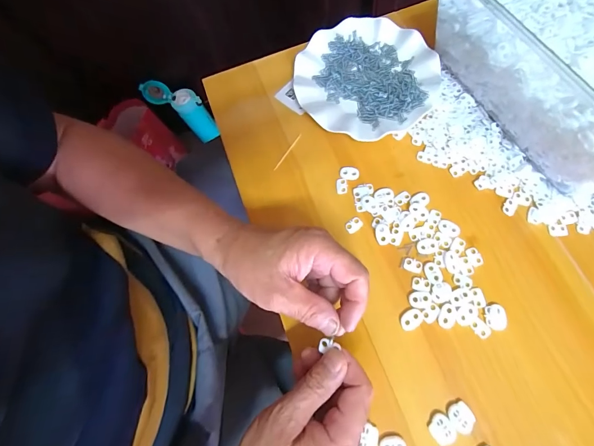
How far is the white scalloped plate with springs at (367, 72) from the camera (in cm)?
43.6
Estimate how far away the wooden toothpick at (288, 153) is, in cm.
41.1
